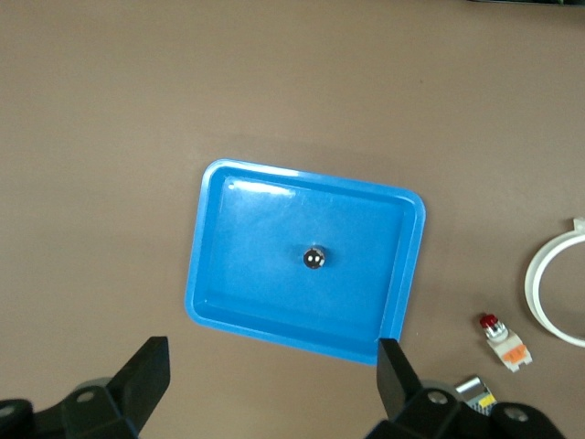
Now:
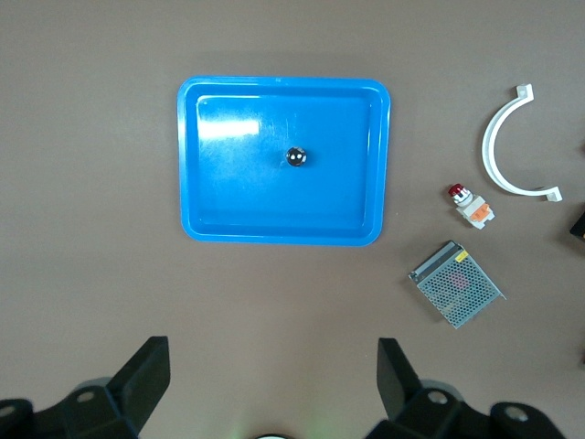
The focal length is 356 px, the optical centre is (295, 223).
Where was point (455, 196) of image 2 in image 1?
[487, 328]
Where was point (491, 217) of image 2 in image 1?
[528, 360]
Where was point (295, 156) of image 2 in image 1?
[313, 258]
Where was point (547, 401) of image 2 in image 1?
out of view
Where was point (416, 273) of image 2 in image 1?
hidden
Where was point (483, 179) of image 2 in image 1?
[523, 314]
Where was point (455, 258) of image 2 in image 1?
[479, 401]
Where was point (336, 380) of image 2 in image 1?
out of view
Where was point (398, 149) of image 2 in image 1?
[429, 264]
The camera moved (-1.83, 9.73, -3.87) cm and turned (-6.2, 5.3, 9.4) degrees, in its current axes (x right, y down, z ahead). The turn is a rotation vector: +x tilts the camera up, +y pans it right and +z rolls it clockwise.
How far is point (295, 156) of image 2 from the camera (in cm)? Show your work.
Match in image 1: (313, 258)
Lens distortion: small
Corrected for the turn = (313, 258) rotated by (6.2, -5.3, -9.4) degrees = (282, 219)
Parallax in y = 219 − 156 = 63 px
Pixels from centre = 219 − 223 = -4 px
Depth = (focal length × move down − pixels from centre × move ahead) ÷ parallax = (356 × 9.73 − (-4) × (-3.87)) ÷ 63 = (3463.88 − 15.48) ÷ 63 = 3448.4 ÷ 63 = 54.7 cm
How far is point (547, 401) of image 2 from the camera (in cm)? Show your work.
Match in image 1: out of view, so can't triangulate
Estimated depth ≈ 67.6 cm
